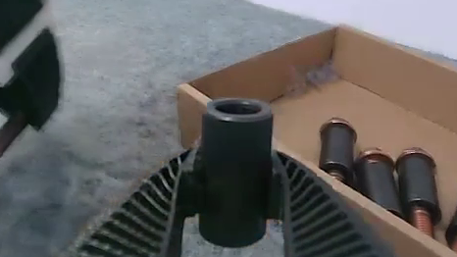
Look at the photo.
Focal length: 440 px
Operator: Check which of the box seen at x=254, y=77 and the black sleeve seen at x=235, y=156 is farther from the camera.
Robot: The box.
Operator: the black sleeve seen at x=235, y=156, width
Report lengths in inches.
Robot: 0.8 in.
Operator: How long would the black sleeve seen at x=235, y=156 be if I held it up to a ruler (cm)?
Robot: 4.0 cm.
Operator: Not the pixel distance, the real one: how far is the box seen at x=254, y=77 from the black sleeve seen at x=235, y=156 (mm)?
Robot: 199 mm.
